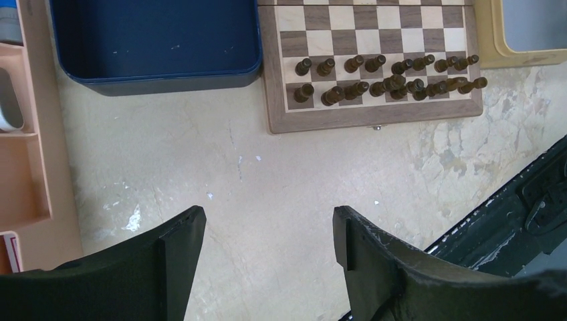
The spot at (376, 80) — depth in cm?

about 34.8 centimetres

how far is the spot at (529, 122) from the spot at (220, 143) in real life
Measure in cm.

about 45.4 centimetres

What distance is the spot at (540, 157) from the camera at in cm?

about 43.2 centimetres

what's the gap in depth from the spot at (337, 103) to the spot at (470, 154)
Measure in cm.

about 6.9 centimetres

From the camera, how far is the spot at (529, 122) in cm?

about 42.8 centimetres

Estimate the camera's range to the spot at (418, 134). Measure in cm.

about 38.9 centimetres

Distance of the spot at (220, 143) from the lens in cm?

about 33.6 centimetres

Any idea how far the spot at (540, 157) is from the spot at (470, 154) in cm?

about 12.6 centimetres

